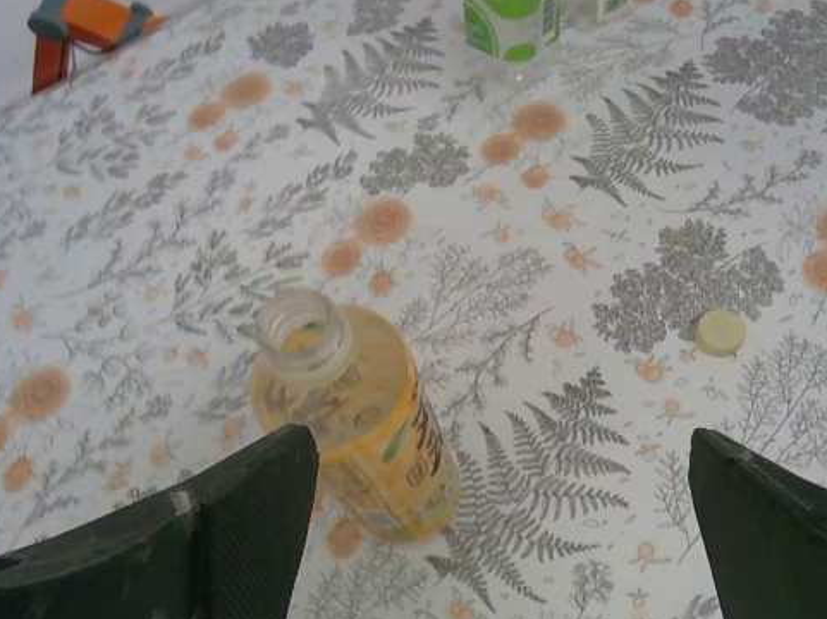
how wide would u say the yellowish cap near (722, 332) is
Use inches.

1.3 inches

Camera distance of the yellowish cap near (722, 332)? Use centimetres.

42.2 centimetres

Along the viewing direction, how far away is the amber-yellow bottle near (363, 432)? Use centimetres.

23.8 centimetres

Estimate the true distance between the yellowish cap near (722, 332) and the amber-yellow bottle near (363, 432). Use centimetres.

26.8 centimetres

